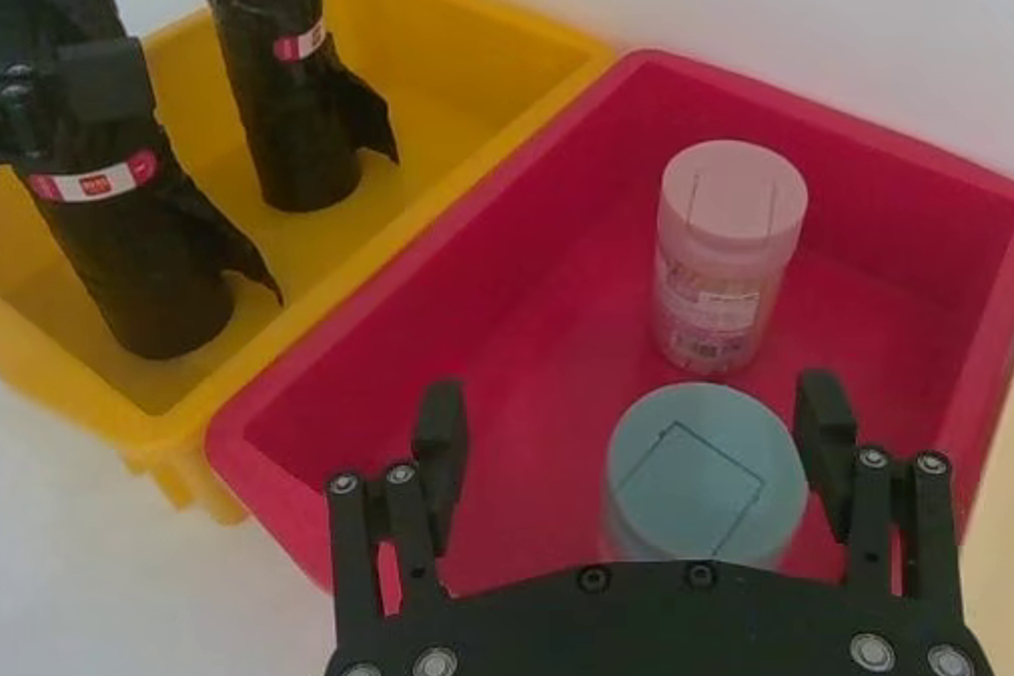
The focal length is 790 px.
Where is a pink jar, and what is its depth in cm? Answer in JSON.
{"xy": [726, 257], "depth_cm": 25.8}
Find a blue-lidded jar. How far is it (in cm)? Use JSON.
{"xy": [696, 486], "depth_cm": 18.8}
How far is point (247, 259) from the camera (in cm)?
30.5
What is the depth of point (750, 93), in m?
0.328
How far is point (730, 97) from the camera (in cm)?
32.9
